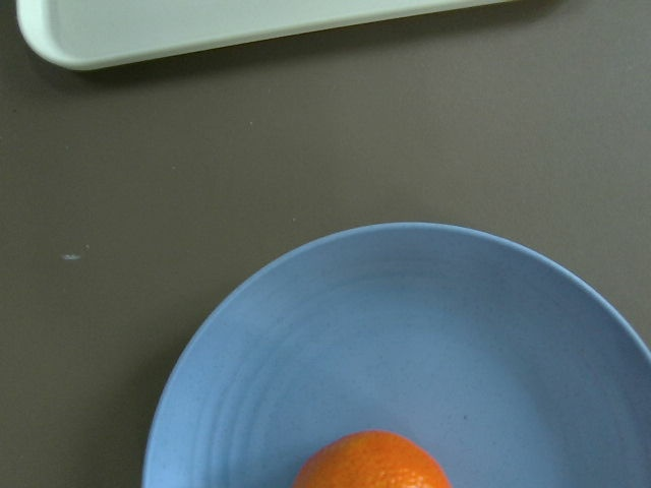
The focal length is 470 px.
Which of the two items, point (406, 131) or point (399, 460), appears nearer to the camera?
point (399, 460)

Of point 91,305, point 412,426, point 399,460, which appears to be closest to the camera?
point 399,460

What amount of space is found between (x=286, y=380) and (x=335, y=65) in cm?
16.0

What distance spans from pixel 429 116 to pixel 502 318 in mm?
105

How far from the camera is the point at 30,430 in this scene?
23.5 cm

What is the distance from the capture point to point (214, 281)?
0.237m

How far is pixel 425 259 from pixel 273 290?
0.070m

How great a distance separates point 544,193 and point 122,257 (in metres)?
0.214

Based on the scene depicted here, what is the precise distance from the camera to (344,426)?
222mm

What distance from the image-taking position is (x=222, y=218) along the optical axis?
0.785 ft

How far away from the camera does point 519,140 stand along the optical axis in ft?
0.764

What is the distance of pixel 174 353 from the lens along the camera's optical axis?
0.769 ft

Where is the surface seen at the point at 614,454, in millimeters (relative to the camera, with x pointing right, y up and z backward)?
(125, -92, -203)

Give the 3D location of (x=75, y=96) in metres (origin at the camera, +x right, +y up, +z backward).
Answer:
(-0.134, 0.078, -0.251)

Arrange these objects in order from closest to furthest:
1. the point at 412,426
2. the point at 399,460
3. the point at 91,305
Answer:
the point at 399,460 → the point at 412,426 → the point at 91,305

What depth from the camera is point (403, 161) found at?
0.236 meters

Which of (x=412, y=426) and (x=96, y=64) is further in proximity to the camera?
(x=96, y=64)

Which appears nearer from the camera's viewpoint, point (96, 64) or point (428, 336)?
point (428, 336)

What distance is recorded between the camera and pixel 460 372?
8.67 inches

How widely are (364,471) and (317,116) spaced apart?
16.5cm

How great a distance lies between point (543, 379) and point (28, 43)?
0.306 metres

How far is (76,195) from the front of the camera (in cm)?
24.6

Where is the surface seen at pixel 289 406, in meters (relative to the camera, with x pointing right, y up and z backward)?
(-0.018, -0.078, -0.223)
